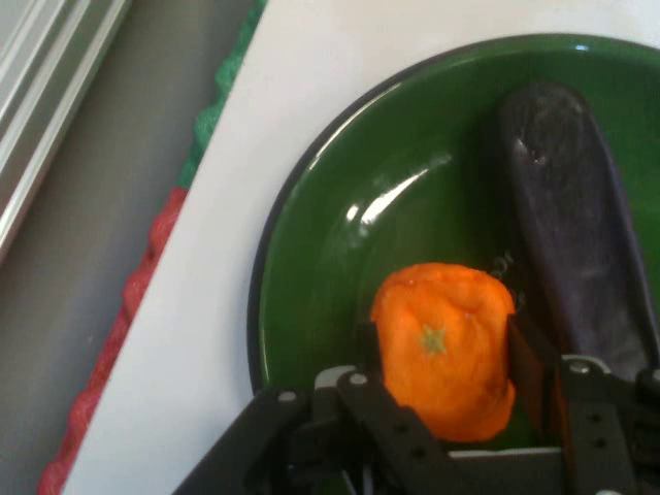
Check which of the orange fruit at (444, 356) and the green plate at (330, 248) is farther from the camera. green plate
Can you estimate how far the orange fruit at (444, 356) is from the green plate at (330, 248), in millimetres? 81
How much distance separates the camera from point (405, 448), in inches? 4.0
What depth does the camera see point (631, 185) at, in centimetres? 25.4
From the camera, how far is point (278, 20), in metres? 0.302
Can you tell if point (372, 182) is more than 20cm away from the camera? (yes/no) yes
